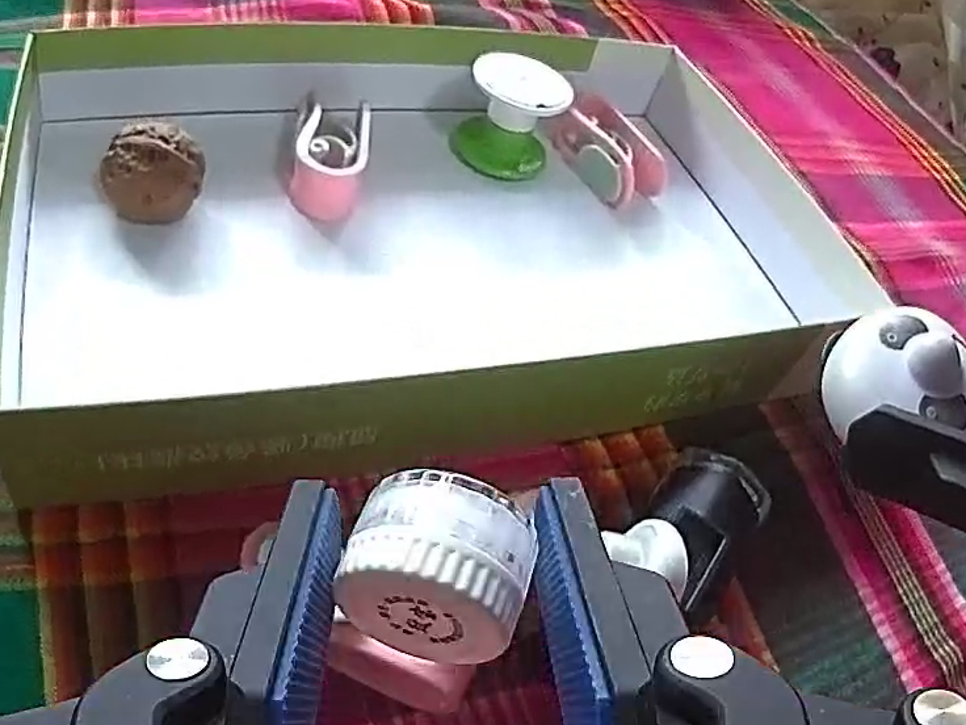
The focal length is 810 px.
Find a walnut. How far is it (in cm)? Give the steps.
Pixel: (154, 171)
Endpoints: (146, 225), (156, 120)
Size in pixels = sqrt((156 - 146)^2 + (225 - 120)^2) = 105 px
Physical size ≈ 2.9 cm
Depth = focal length * physical size / size in pixels = 810 * 2.9 / 105 = 22.4 cm
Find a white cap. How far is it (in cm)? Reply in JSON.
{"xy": [436, 562], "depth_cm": 10.2}
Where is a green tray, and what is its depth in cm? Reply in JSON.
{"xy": [226, 444], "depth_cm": 15.6}
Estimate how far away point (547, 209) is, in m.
0.266
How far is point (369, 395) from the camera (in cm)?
15.8
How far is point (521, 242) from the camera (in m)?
0.251
